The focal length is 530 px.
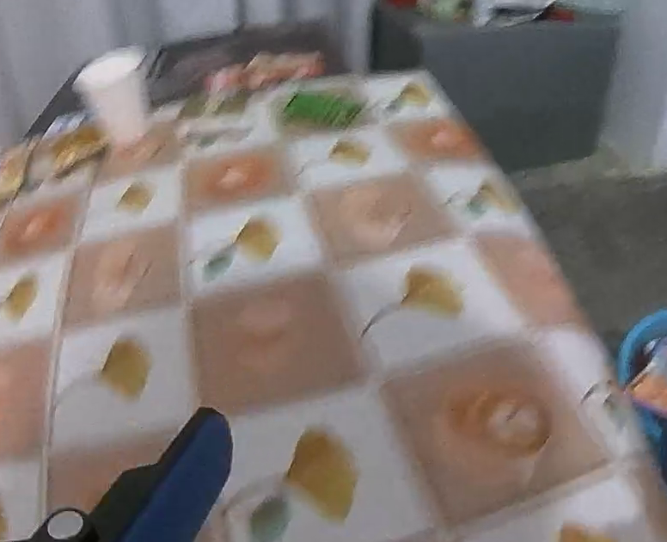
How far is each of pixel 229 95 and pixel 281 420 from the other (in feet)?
1.40

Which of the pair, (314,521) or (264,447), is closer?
(314,521)

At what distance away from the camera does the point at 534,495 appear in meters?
0.22

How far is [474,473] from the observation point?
9.31 inches

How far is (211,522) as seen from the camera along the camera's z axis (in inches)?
9.07

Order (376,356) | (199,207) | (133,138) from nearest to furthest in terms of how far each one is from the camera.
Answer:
(376,356), (199,207), (133,138)

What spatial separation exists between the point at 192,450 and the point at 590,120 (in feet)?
4.55

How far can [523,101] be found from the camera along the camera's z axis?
1133mm

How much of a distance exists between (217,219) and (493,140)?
938 mm

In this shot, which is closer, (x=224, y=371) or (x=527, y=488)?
(x=527, y=488)

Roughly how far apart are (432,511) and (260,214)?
0.26 meters

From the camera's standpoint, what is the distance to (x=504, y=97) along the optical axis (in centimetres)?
111.2

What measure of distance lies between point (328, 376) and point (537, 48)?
1.04 meters

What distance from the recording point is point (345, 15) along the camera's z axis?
3.806 ft

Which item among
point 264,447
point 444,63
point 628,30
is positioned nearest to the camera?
point 264,447

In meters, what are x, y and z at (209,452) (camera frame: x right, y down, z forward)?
(-0.026, 0.036, 0.102)

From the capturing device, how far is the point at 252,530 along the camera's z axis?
8.91 inches

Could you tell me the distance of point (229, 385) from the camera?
29.1 centimetres

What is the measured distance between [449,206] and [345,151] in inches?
4.78

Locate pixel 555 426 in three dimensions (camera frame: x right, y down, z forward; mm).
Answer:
(113, 82, 251)

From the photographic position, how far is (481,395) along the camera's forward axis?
0.27 metres

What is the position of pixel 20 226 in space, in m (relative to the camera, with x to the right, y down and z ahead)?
(-0.296, -0.040, 0.433)

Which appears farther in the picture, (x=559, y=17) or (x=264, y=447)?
(x=559, y=17)
